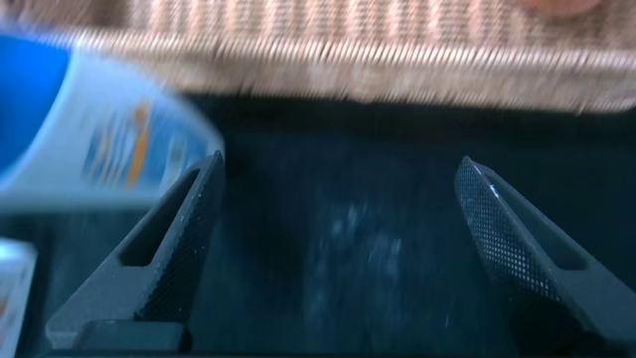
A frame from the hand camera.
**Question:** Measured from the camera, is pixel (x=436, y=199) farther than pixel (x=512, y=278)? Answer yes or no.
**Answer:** yes

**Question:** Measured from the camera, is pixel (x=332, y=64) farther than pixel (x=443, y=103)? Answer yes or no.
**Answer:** no

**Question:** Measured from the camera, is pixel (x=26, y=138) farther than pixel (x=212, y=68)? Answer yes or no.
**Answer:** no

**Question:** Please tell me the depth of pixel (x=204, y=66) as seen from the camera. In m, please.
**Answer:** Approximately 0.195 m.

